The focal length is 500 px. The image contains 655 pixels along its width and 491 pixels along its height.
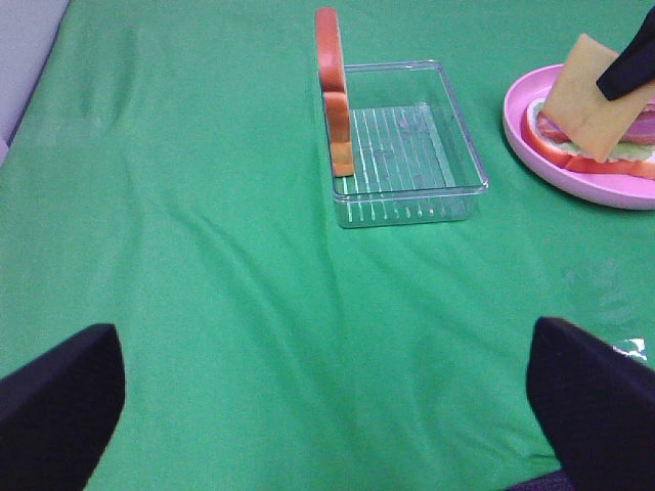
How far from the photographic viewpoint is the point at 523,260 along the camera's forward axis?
1.434 feet

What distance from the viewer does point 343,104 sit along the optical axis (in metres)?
0.435

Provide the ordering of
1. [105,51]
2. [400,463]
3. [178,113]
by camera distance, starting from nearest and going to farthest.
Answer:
[400,463], [178,113], [105,51]

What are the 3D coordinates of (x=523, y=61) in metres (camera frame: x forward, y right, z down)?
(0.626, 0.243, -0.198)

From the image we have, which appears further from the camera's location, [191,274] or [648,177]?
[648,177]

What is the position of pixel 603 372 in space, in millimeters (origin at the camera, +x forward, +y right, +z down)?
(93, 51, 27)

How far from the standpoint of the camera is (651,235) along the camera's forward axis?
45.4 cm

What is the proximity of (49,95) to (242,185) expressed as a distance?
272 mm

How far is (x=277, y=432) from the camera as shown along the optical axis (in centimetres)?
34.7

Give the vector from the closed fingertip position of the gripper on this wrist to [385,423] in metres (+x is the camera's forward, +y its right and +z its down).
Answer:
(0.230, 0.041, 0.107)

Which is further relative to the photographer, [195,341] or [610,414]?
[195,341]

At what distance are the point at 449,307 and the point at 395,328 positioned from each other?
1.94 inches

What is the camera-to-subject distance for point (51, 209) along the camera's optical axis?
0.474m

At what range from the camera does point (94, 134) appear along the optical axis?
0.541m

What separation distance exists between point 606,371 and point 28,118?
0.615 m

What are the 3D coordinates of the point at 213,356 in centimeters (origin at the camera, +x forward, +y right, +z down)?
(38.2, -8.5, 10.1)

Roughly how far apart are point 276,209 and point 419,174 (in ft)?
0.480

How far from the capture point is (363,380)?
37.0 centimetres

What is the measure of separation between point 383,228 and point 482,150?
15.0cm

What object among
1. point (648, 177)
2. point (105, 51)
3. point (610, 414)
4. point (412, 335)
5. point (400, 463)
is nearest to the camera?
point (610, 414)

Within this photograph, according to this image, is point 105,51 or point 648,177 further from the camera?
point 105,51

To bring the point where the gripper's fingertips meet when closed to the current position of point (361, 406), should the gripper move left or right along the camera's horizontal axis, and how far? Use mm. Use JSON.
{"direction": "right", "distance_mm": 26}

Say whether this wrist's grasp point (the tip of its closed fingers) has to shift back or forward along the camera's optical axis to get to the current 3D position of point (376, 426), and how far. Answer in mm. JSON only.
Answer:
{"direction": "forward", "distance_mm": 229}

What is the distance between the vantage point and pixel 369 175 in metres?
0.503

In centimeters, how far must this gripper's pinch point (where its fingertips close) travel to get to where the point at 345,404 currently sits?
25.7

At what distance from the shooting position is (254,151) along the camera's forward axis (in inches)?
20.70

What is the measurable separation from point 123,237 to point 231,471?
226mm
